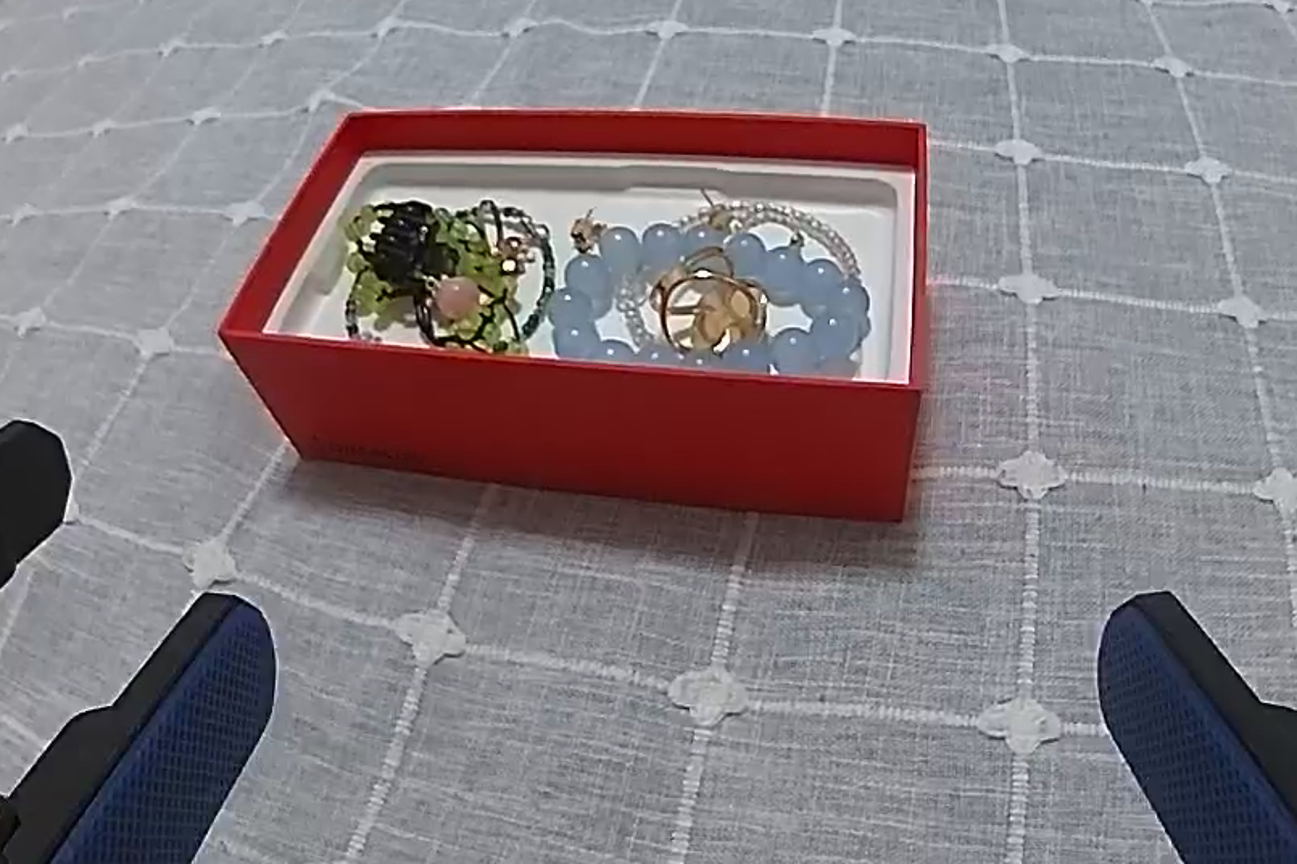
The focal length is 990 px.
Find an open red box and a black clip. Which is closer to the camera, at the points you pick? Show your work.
Open red box: pixel (596, 432), depth ≈ 23.8 cm
Black clip: pixel (426, 261), depth ≈ 26.8 cm
Compare the depths: 23.8 < 26.8
Answer: open red box
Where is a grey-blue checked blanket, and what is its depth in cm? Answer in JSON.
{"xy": [1207, 34], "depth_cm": 39.2}
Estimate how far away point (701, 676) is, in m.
0.22
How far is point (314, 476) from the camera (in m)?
0.27
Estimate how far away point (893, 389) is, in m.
0.21
